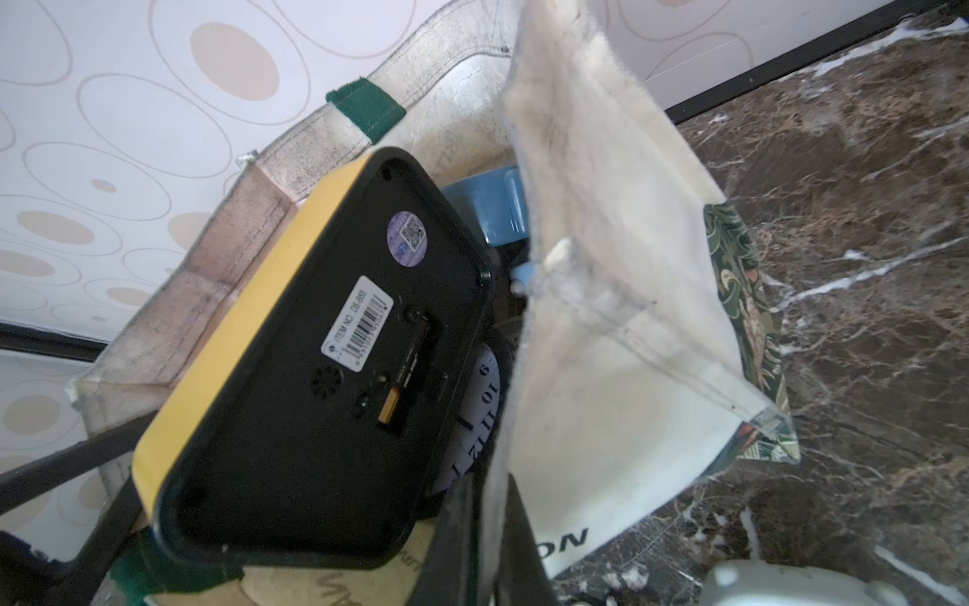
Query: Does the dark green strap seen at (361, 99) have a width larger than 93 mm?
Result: no
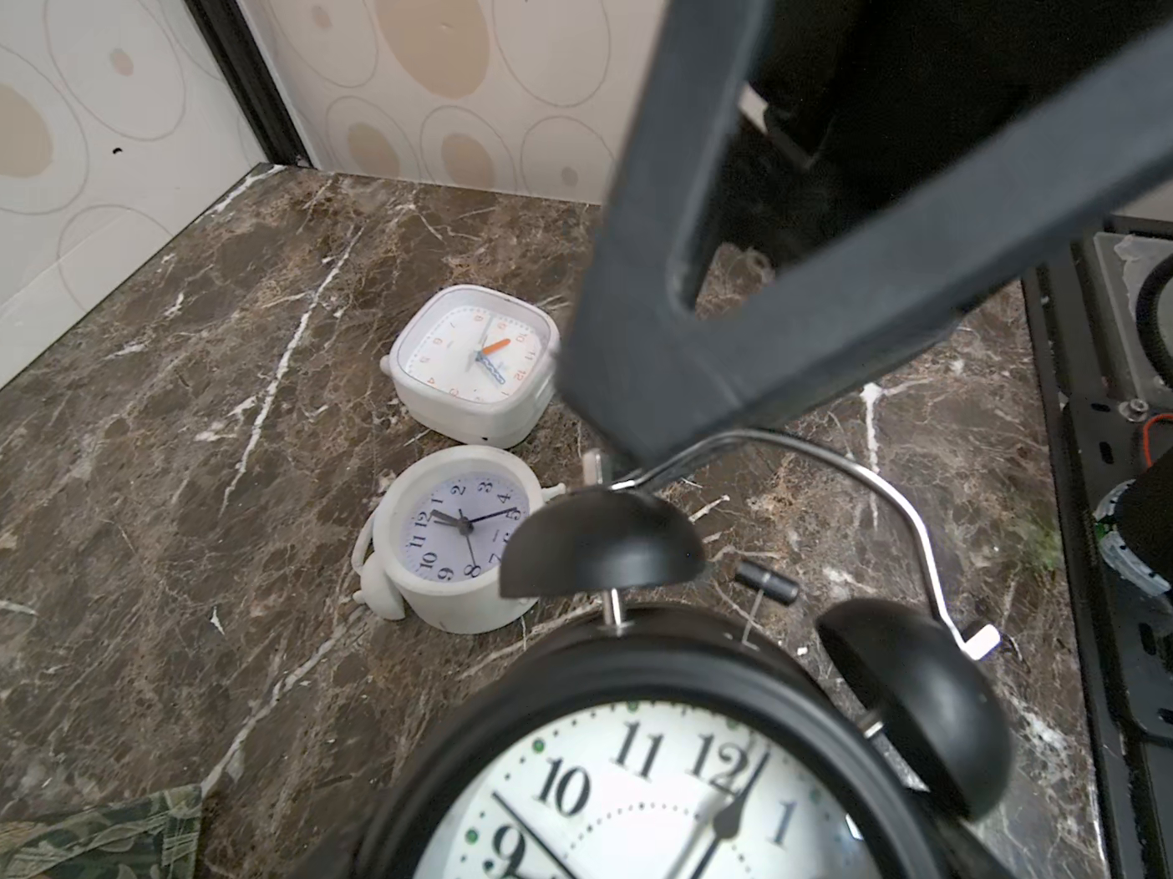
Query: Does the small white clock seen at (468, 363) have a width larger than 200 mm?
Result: no
